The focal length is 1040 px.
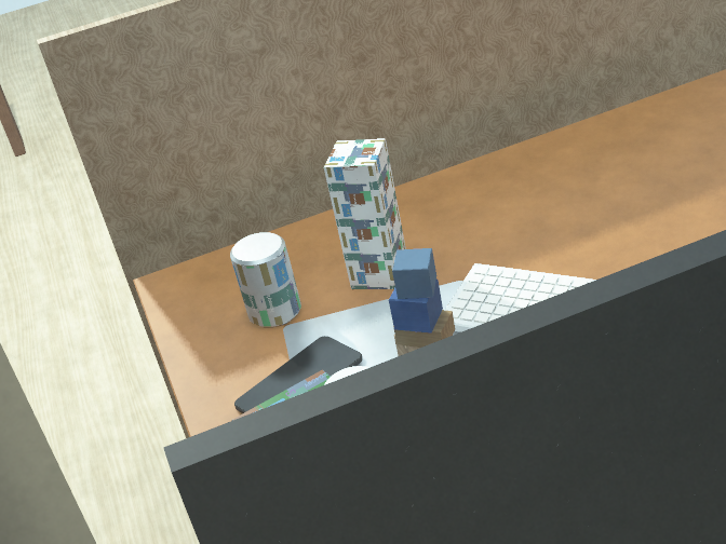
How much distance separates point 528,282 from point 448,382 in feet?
2.690

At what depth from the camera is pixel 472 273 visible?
139.2cm

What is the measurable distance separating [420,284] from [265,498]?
599mm

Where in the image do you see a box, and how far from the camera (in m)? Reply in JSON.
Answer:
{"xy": [365, 211], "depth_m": 1.352}

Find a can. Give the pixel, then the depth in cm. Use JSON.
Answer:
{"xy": [266, 280], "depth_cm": 134.9}

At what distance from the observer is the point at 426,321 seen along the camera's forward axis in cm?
114.2

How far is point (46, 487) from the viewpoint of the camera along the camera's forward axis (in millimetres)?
1484

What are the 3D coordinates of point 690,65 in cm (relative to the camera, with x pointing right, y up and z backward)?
(58.7, 37.1, -188.5)

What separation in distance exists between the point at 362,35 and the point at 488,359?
115.4 cm

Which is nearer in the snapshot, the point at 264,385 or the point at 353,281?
the point at 264,385

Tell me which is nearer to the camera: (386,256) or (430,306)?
(430,306)

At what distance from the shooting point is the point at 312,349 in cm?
132.9

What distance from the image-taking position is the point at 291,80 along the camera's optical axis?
162.0 cm

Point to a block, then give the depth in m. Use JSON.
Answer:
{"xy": [414, 273], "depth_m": 1.115}

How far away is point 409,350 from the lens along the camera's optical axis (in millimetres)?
1176

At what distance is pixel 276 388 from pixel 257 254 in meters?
0.181

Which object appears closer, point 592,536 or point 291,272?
point 592,536

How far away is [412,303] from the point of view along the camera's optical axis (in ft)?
3.721

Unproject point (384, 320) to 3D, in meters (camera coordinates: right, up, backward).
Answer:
(0.028, -0.063, -1.367)

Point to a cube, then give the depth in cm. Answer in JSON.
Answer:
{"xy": [416, 312], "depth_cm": 113.9}

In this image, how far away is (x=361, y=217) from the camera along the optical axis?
1359 mm
